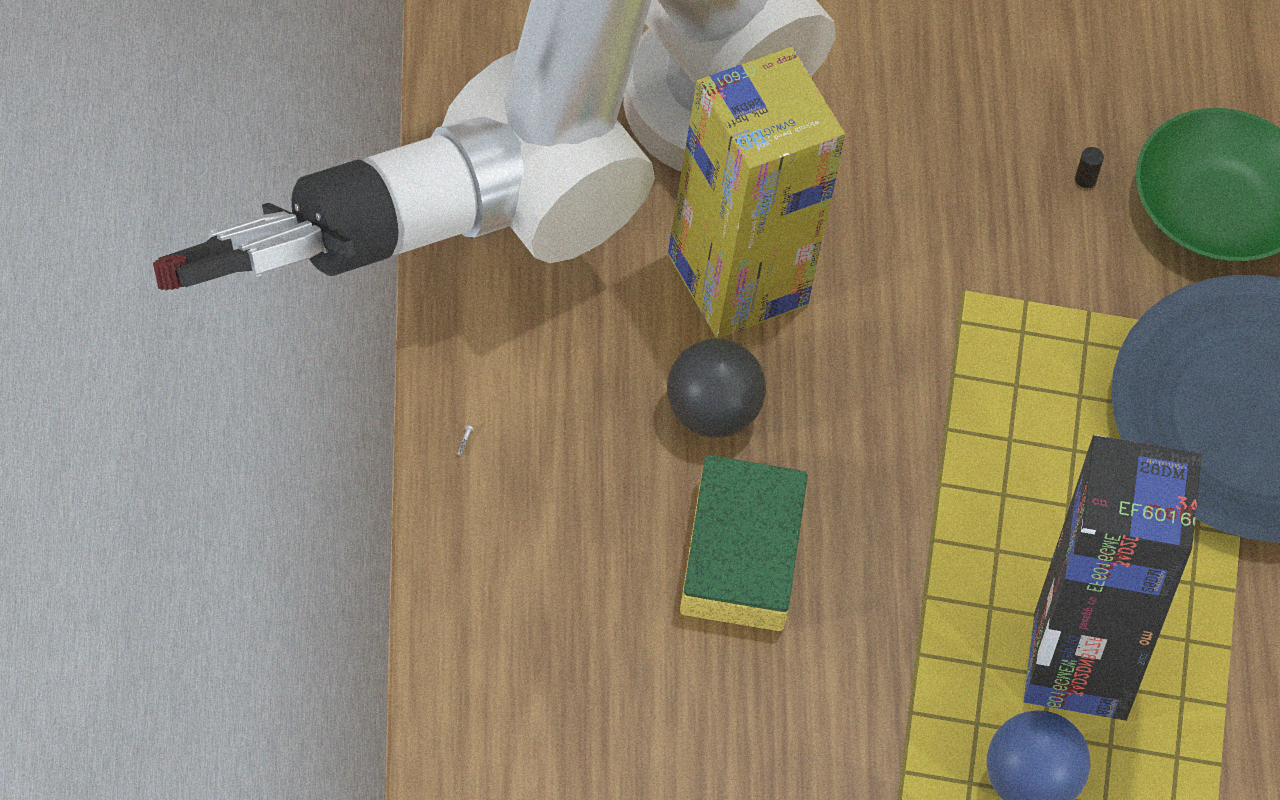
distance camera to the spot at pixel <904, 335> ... 3.17 m.
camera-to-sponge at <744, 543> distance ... 3.04 m.
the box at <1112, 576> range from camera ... 2.88 m.
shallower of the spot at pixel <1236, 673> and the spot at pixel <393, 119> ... The spot at pixel <1236, 673>.
